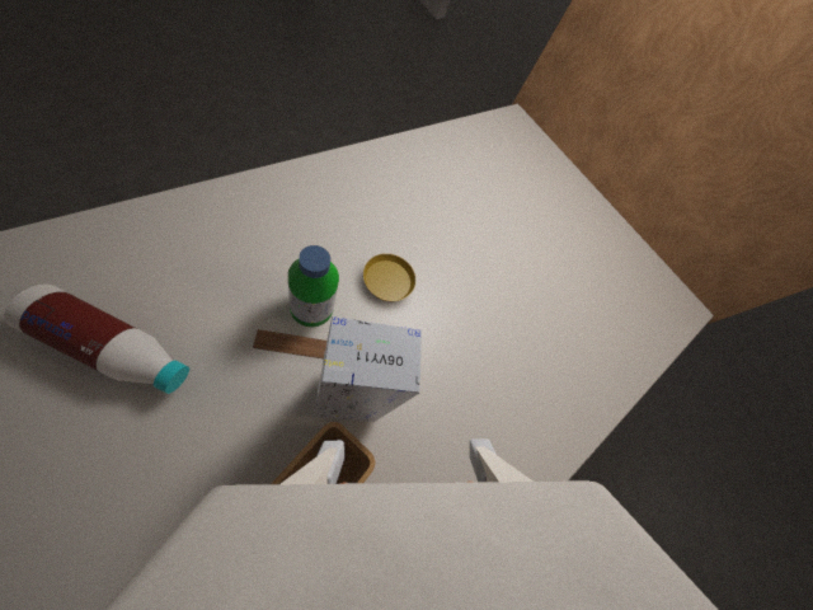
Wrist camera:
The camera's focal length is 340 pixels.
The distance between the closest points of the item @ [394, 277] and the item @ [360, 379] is 0.103 m.
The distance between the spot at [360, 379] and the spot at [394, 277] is 0.262 m.
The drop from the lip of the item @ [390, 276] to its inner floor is 0.011 m.
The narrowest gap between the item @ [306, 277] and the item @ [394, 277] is 0.047 m.
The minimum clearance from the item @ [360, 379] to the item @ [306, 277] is 0.059 m.
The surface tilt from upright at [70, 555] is 90 deg.
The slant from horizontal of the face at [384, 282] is 0 deg.
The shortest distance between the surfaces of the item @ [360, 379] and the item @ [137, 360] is 0.130 m.
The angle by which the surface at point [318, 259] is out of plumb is 90 deg.
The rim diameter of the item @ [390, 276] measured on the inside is 0.072 m.
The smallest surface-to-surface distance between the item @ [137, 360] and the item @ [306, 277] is 0.117 m.
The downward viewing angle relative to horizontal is 60 deg.
